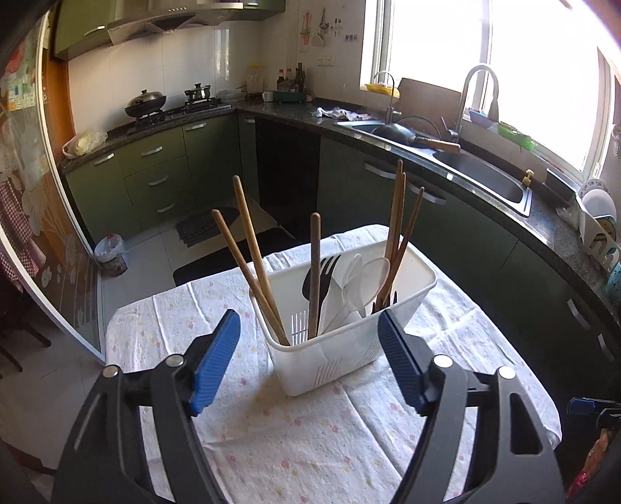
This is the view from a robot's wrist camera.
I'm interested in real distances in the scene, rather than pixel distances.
1. What's the as-the-crow-flies distance from point <343, 171> to point <216, 206>?
~4.1 feet
2. What's the distance to point <188, 209> from the camera position?
~5.4 feet
3. Looking at this photo, what's the depth of point <216, 206>?
~5.9 feet
4. Distance from camera: which is greater, point <512, 276> or point <242, 137>?
point <242, 137>
5. closer to camera: point <244, 126> or point <343, 171>?
point <343, 171>
6. Say the depth of point <368, 430>.
~0.7 feet
